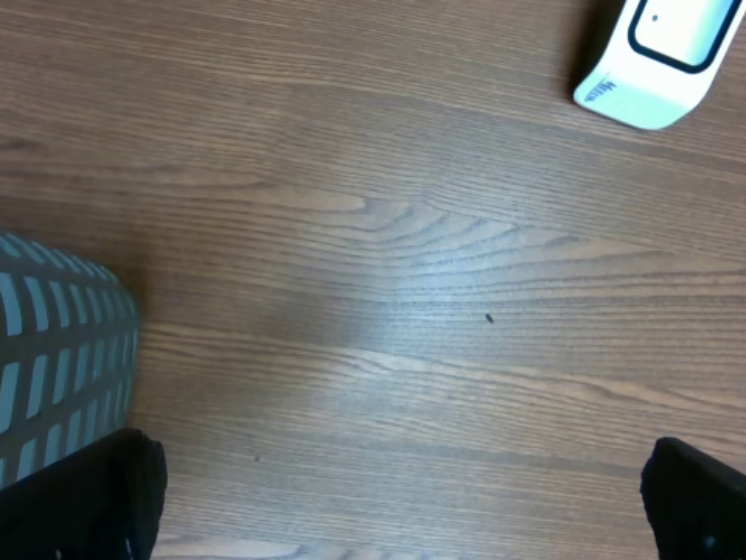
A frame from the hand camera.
Which way to the grey slotted basket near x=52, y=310 from the tool tip, left or right?
Left
how far ahead along the gripper direction is the grey slotted basket
Measure in cm. No need to be exact.
12 cm
